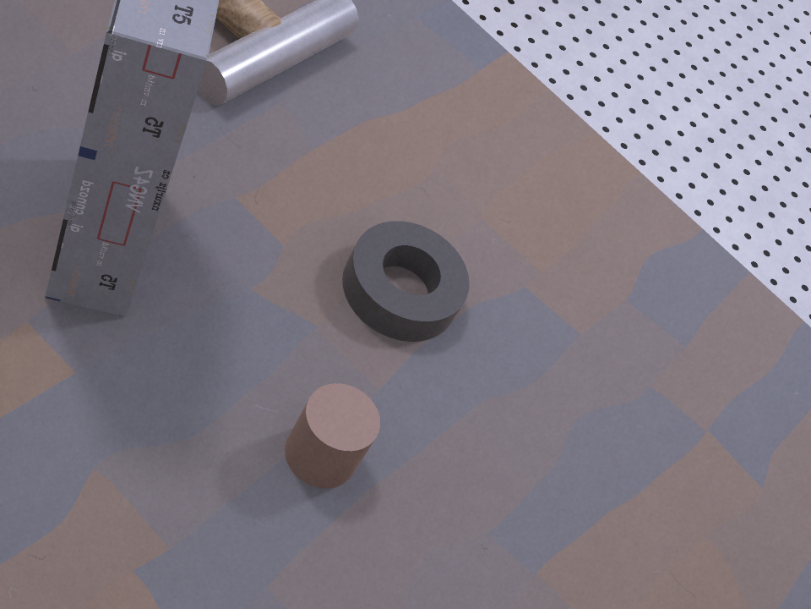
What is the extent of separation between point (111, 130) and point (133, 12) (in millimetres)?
55

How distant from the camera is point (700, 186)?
1897 mm

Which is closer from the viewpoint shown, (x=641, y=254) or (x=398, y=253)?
(x=398, y=253)

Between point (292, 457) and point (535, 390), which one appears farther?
point (535, 390)

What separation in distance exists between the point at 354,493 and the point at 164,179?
175mm

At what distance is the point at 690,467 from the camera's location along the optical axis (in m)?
0.733

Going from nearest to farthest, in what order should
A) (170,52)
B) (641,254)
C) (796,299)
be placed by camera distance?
1. (170,52)
2. (641,254)
3. (796,299)

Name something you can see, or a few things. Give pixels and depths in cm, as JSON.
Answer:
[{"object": "cylinder", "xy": [332, 436], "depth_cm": 62.5}]

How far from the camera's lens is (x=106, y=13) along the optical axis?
779 millimetres

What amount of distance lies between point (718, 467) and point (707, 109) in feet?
4.394

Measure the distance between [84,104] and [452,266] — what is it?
213mm

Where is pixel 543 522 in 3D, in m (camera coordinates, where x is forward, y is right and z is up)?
(0.681, 0.068, -0.107)

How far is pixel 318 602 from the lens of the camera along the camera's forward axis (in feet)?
2.023

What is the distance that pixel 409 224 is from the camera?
738 mm

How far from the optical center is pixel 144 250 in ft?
2.056

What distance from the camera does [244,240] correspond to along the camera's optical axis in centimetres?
71.9

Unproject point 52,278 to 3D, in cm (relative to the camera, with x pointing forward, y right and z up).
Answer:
(64.6, -16.4, 1.2)

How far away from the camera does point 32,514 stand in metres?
0.595
